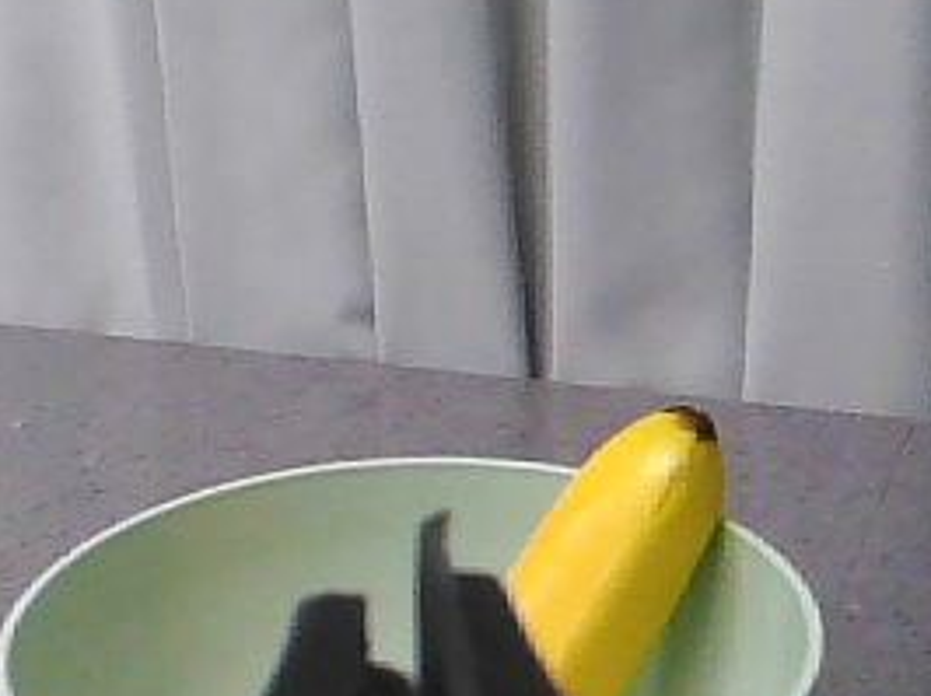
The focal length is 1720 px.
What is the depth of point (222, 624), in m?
0.49
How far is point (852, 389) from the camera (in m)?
0.82
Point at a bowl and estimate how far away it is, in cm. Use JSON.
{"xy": [141, 652], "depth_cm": 46.9}
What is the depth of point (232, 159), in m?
0.91
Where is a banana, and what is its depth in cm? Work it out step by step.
Location: (607, 564)
Edges: (550, 512), (679, 589)
Size in pixels = √((679 − 550)² + (589 − 512)²) = 150 px
Physical size ≈ 3.9 cm
Distance = focal length × physical size ÷ size in pixels = 1720 × 3.9 ÷ 150 = 44.7 cm
